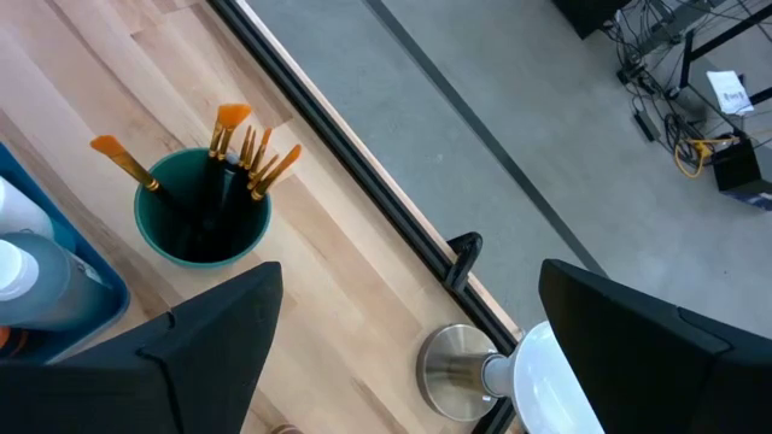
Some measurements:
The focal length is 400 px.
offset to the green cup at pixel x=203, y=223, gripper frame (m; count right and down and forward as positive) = [-0.16, +0.07, +0.21]
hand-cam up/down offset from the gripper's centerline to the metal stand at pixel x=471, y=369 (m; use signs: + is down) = +0.23
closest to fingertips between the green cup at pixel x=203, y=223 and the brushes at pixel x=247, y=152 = brushes
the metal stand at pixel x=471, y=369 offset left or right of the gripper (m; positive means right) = +0.08
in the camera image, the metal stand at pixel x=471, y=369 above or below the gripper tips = below
